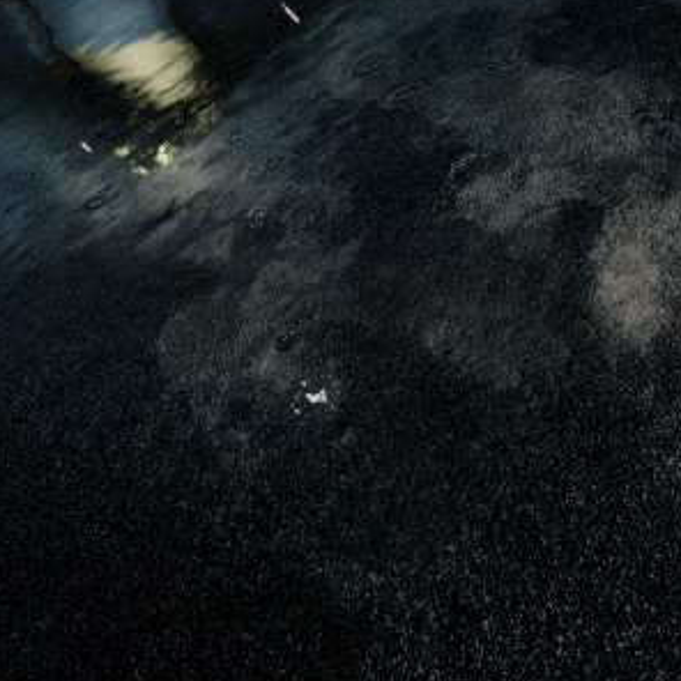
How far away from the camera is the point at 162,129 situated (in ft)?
16.6

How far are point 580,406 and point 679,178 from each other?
3.26ft

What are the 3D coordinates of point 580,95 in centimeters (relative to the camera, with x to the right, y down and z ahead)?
(108, -109, 308)

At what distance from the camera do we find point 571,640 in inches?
69.2

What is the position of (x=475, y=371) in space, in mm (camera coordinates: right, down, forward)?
(440, 87, 2381)

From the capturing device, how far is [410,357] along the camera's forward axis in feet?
8.38

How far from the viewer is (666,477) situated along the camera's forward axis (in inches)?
73.8

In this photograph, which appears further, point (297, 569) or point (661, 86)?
point (661, 86)

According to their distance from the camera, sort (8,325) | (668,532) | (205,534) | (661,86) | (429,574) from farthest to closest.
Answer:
(8,325)
(661,86)
(205,534)
(429,574)
(668,532)

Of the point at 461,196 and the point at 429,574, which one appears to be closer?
the point at 429,574

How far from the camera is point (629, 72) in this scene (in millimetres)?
3031

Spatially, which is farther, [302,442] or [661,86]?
[661,86]

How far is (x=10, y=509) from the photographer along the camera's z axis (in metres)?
3.04

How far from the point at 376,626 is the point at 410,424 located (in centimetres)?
60

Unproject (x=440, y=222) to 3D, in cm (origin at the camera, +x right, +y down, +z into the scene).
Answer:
(42, -50, 296)

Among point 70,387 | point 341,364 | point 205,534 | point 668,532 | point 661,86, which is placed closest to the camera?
point 668,532

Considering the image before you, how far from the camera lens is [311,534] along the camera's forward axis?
2.29 metres

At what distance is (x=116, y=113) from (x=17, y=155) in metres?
0.99

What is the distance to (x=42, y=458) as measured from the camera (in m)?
3.15

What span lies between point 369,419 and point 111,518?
98 cm

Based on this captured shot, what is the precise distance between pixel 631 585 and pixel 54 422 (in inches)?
95.4

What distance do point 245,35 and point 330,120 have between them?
2.17 m

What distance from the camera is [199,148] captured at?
4552mm
